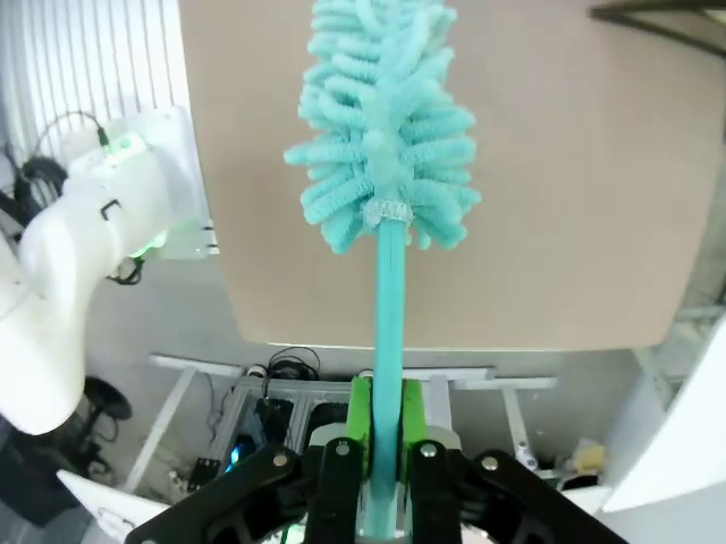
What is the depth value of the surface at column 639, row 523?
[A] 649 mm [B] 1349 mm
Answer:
B
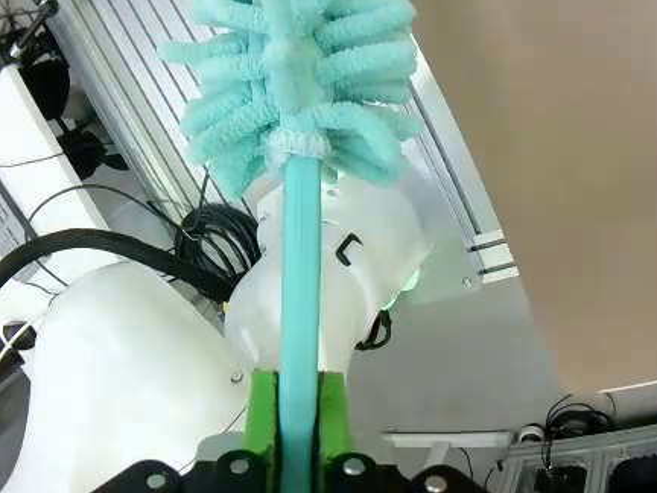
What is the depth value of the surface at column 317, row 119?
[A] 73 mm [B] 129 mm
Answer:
B
